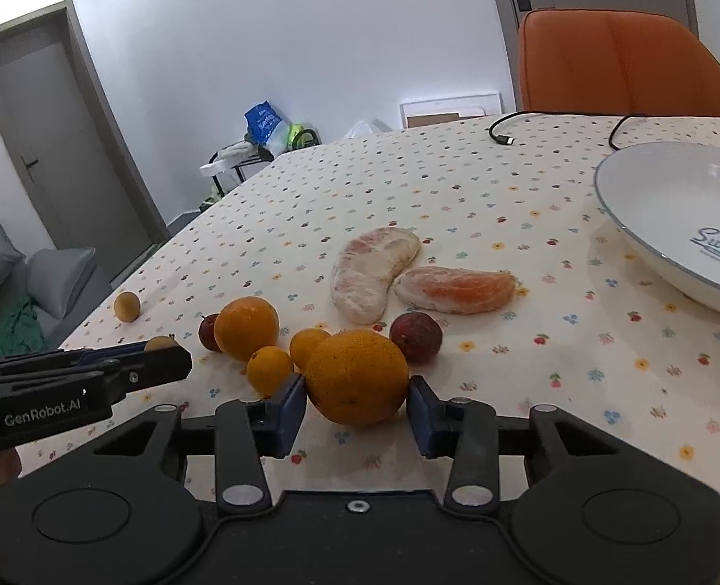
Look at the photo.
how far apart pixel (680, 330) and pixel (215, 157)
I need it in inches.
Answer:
approx. 92.1 inches
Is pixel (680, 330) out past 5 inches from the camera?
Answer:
yes
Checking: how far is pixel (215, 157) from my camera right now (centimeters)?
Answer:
approx. 209.7 centimeters
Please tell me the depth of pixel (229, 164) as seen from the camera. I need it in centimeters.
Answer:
approx. 199.5 centimeters
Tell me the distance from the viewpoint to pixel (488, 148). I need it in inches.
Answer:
approx. 15.7 inches
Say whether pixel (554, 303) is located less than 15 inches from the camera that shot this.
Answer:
yes
